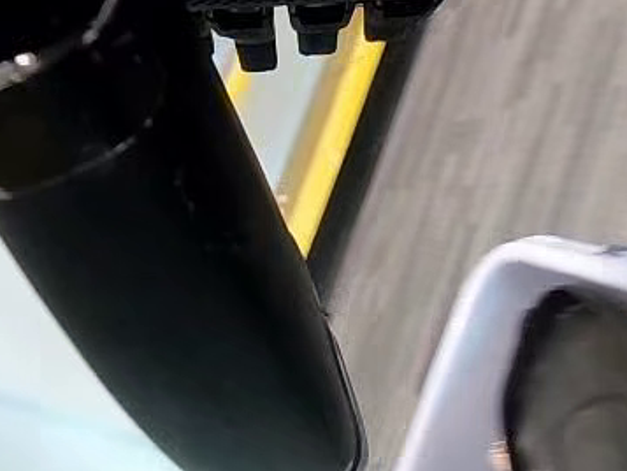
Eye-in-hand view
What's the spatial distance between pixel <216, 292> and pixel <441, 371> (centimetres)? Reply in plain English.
The distance separating pixel <216, 292> and pixel <441, 371> is roughly 41.3 centimetres.
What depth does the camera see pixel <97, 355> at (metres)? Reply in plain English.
From the lens, pixel <97, 355> is about 0.064 metres away.
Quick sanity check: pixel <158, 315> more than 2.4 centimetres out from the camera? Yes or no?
yes
